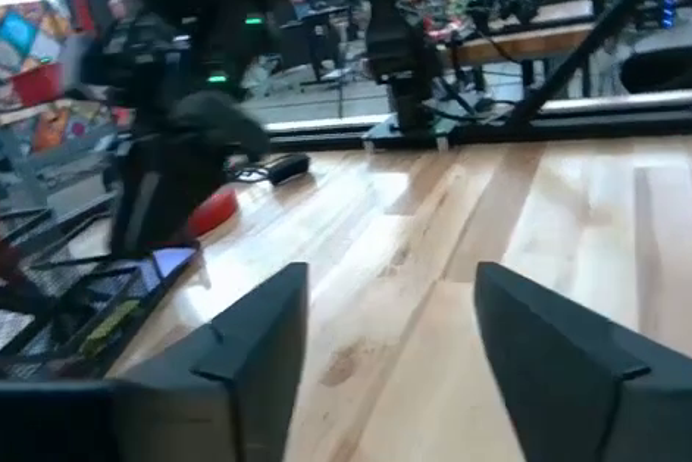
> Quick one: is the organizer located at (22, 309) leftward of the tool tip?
yes
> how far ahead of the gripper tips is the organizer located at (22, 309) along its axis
about 19.4 cm
